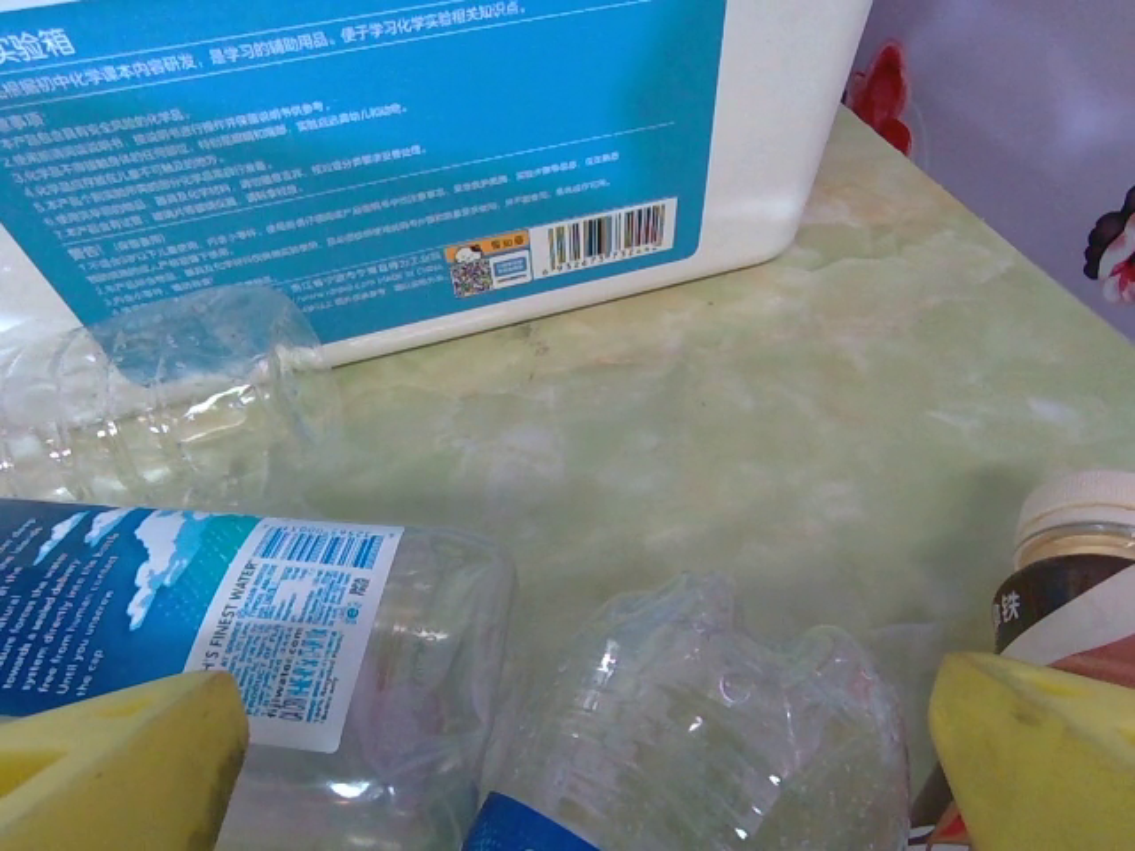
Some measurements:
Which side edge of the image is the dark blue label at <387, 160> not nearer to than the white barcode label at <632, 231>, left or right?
right
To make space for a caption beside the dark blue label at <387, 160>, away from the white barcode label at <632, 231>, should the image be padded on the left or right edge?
left
